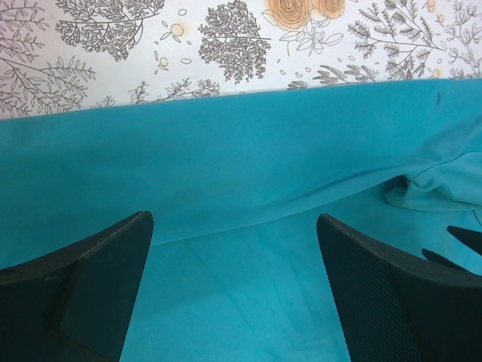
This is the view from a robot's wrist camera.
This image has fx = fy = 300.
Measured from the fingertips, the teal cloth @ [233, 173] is 8.8 centimetres away.
